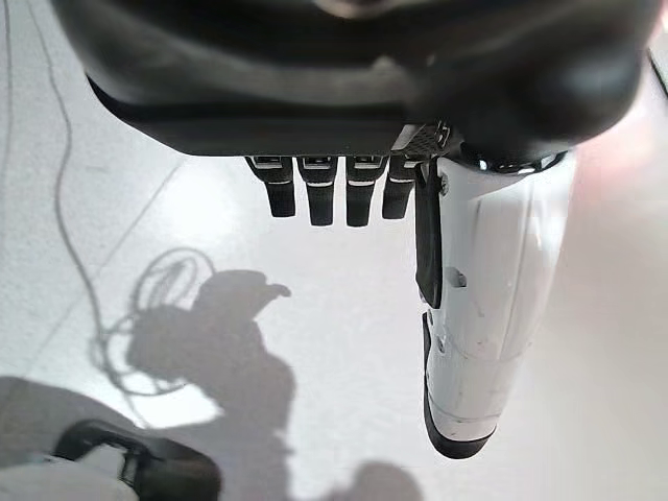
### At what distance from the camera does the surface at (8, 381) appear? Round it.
Approximately 30 centimetres.

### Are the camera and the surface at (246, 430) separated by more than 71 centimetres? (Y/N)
N.

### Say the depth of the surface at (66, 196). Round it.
Approximately 37 centimetres.

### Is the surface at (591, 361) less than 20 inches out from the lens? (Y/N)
N.

